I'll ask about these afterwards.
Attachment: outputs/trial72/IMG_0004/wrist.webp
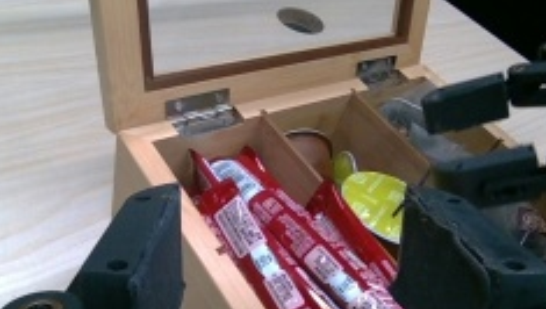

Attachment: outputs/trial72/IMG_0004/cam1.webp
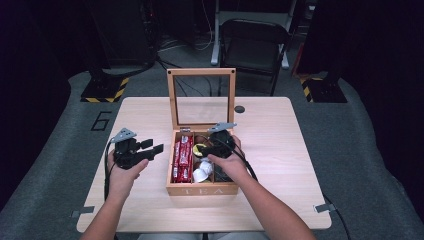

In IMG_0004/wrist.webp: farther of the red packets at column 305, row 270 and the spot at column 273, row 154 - the spot at column 273, row 154
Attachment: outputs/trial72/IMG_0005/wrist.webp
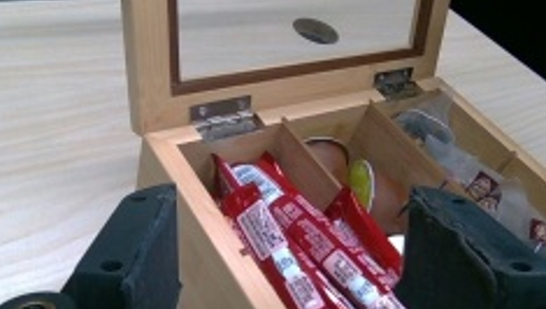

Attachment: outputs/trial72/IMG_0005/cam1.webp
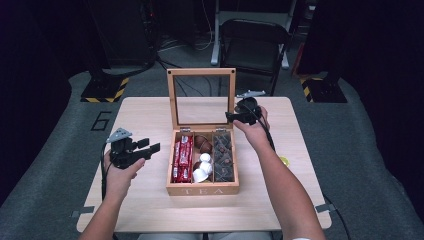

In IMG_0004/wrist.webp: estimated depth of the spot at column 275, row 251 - 213 millimeters
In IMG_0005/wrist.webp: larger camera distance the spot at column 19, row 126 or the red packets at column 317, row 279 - the spot at column 19, row 126
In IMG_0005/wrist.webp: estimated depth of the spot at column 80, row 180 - 307 millimeters
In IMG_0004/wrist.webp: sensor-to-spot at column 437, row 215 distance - 91 millimeters
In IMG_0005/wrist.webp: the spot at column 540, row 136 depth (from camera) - 510 millimeters
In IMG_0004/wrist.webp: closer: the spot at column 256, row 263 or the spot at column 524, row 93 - the spot at column 256, row 263
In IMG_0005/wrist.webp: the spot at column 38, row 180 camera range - 297 millimeters
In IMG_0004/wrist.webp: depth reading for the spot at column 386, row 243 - 230 millimeters
